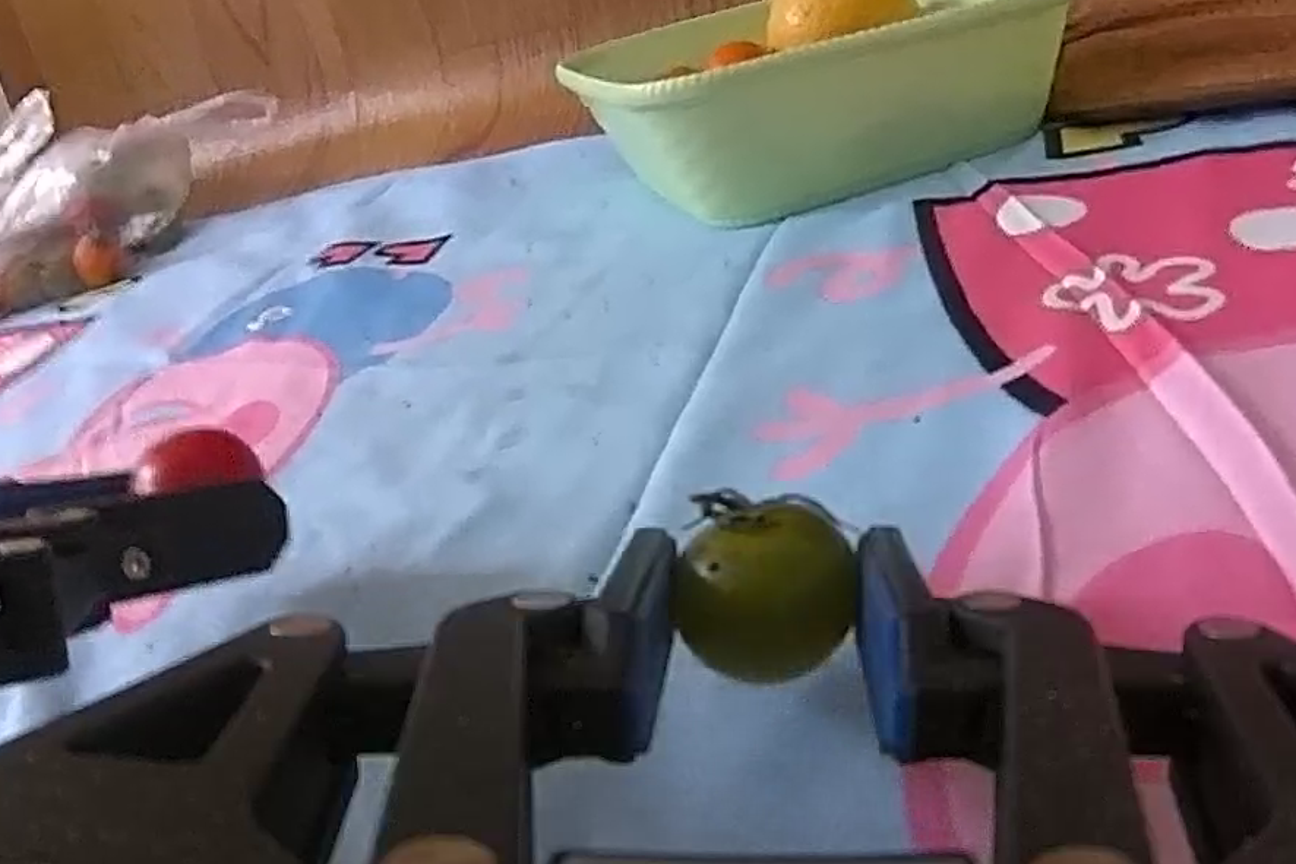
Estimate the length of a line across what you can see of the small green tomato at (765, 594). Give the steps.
True size ≈ 2.5 cm
Edge pixels: (757, 685), (774, 497)
Size in the image = sqrt((774 - 757)^2 + (685 - 497)^2) = 189 px
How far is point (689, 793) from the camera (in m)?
0.153
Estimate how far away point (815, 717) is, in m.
0.161
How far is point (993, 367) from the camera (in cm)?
23.7
